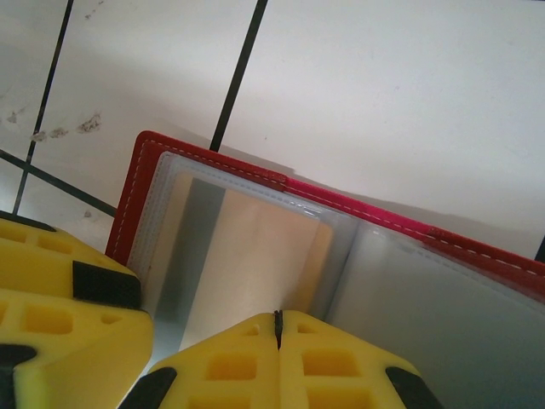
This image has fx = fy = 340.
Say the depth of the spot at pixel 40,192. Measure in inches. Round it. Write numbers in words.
Six inches
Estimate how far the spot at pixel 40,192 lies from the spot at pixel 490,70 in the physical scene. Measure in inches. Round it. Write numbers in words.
Seven inches
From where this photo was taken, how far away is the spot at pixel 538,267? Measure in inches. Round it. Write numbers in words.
Three inches
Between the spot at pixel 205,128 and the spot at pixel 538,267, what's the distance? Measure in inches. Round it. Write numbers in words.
Four inches
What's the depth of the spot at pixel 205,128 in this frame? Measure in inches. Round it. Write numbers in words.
Five inches
